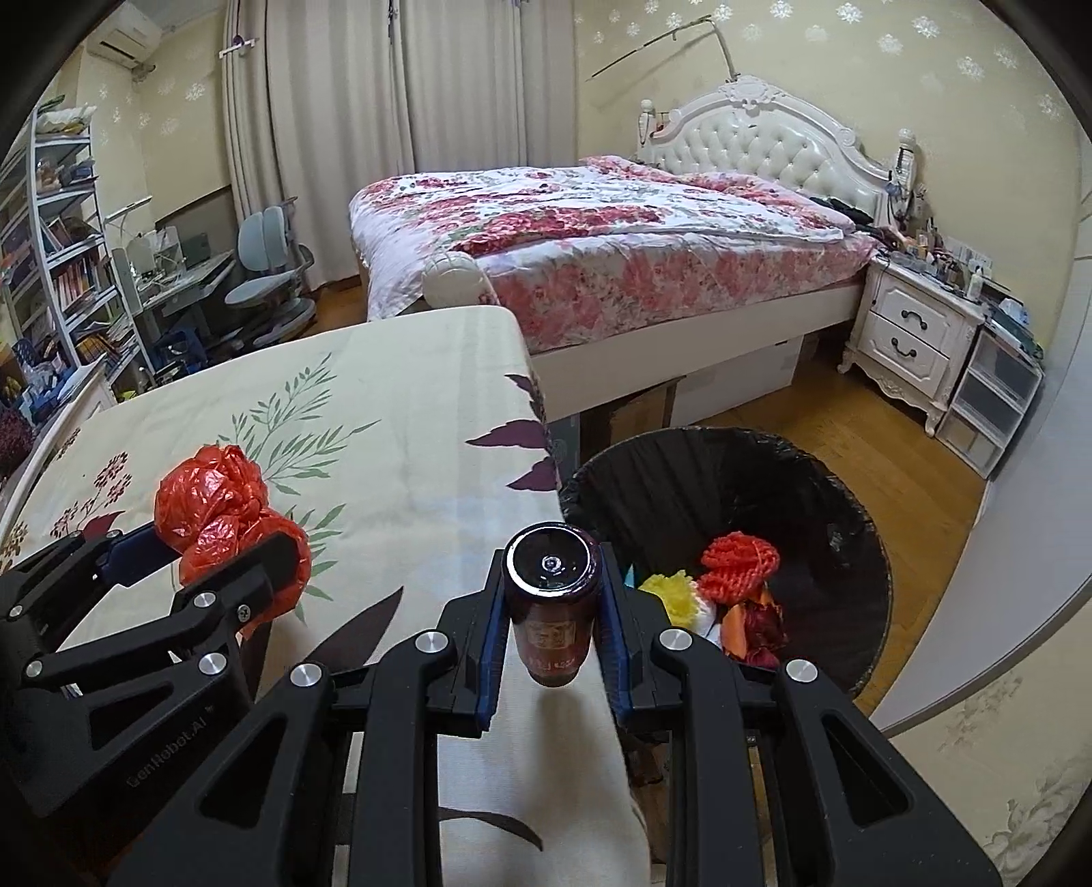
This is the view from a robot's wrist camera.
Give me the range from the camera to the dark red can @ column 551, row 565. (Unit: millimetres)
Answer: Somewhere near 96mm.
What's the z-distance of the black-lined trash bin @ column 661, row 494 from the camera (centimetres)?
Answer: Roughly 35.4cm from the viewpoint.
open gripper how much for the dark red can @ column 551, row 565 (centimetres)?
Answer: Best guess: 2.1cm.
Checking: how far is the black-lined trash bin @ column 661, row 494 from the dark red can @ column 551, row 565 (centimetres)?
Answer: I'd say 27.5cm.
